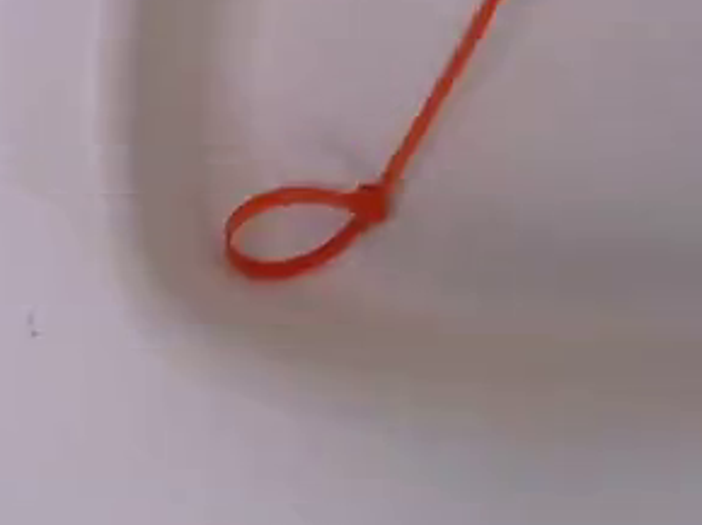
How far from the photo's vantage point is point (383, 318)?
0.248 metres

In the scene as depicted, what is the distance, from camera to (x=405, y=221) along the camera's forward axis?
0.246m

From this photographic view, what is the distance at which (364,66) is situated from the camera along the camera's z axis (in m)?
0.243

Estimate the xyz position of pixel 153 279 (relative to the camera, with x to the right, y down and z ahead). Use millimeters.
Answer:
(-54, 5, 258)

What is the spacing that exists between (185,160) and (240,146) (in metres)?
0.016

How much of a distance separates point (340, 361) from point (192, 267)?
4.7cm

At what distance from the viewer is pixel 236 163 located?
0.249 m

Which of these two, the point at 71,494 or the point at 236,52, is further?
the point at 71,494

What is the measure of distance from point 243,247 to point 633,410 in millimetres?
107

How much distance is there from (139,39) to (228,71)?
25 millimetres

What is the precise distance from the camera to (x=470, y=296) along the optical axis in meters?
0.245

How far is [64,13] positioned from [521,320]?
0.147 meters

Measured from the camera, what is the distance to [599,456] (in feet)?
0.809

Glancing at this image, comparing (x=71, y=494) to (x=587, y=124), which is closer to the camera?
(x=587, y=124)

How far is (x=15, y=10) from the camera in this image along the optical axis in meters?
0.257

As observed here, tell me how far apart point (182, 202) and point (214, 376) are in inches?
1.97

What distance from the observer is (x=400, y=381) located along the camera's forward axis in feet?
0.825

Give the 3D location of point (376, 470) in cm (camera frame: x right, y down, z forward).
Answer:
(0.6, 5.6, 25.5)

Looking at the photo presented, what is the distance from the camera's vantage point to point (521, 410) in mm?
248

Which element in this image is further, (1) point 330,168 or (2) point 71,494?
(2) point 71,494

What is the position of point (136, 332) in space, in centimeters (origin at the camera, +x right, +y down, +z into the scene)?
(-6.0, 2.0, 26.1)
